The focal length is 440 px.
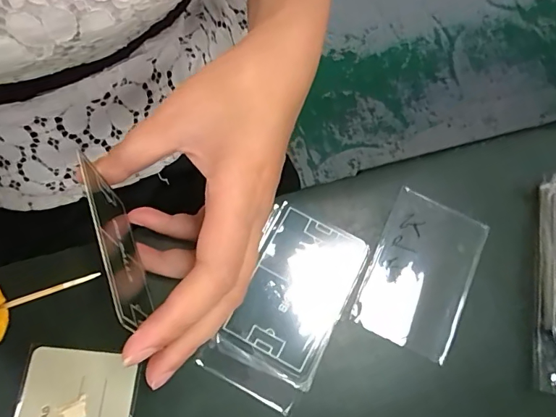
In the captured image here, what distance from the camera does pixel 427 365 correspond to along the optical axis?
243 millimetres

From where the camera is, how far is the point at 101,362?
22.9 centimetres

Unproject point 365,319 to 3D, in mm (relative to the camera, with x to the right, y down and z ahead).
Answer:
(49, 62, 248)

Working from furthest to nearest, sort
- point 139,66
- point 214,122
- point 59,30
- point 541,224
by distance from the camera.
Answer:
1. point 139,66
2. point 541,224
3. point 59,30
4. point 214,122

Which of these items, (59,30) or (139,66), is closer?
(59,30)

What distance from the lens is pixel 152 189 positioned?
0.385 m

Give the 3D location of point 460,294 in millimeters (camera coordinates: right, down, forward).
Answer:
(104, 49, 254)

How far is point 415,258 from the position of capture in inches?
10.27

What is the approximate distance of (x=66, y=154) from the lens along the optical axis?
0.341 m

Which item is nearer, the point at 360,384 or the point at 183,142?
the point at 183,142

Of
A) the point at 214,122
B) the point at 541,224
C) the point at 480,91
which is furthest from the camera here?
the point at 480,91

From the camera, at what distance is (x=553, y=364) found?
0.793 feet

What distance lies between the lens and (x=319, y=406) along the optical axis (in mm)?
237

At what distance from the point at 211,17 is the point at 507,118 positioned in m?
1.026

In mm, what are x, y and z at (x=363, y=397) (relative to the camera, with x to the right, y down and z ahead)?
(46, 102, 239)

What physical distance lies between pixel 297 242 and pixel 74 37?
164 millimetres

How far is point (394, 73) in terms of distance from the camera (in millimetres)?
1196

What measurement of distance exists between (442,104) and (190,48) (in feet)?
3.208

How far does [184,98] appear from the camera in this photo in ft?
0.681

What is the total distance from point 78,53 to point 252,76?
0.385ft

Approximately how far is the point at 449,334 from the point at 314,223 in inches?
3.80

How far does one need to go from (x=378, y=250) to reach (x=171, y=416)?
5.68 inches

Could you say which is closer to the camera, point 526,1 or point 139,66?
point 139,66
